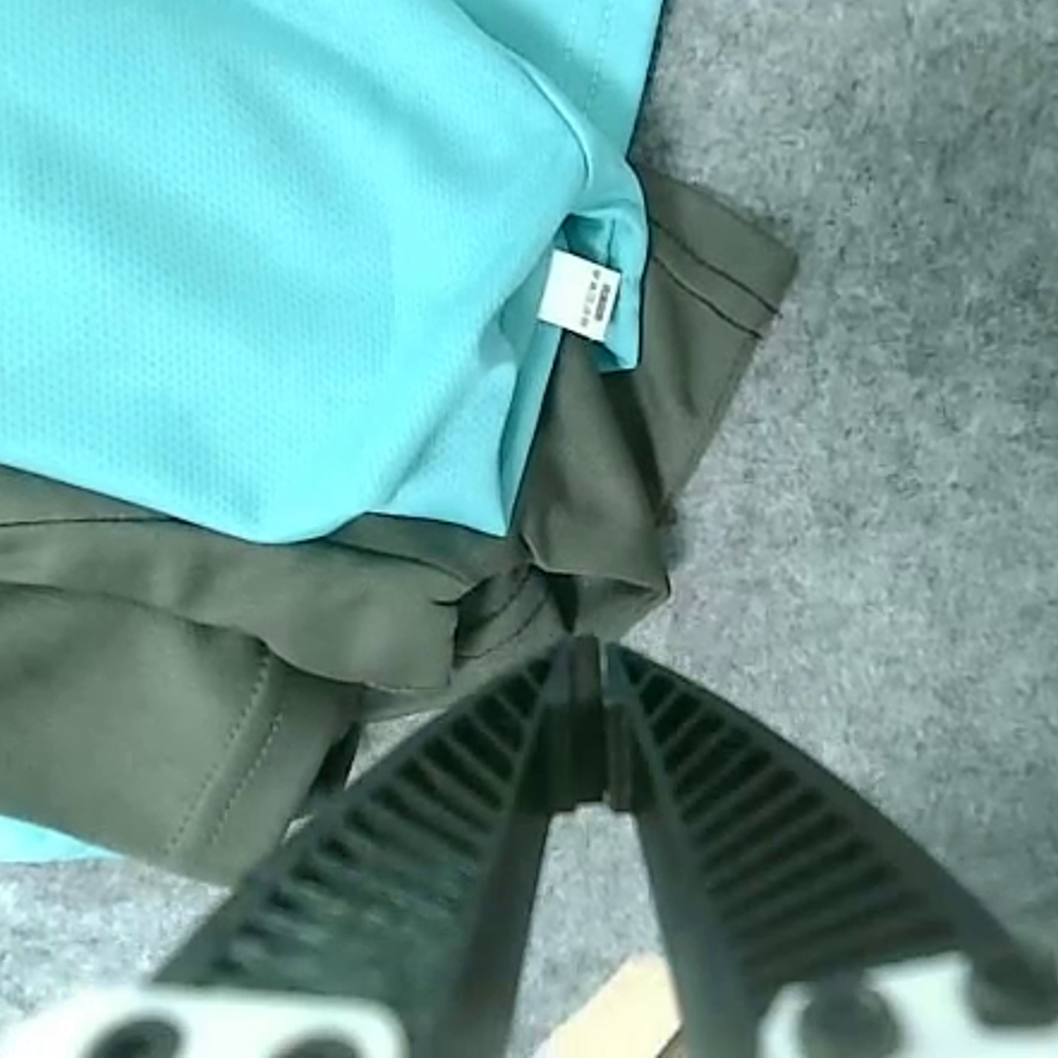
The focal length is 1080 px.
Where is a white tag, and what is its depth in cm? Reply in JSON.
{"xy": [580, 298], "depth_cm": 19.3}
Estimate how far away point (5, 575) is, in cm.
17.2
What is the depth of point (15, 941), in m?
0.25
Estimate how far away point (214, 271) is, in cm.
16.8
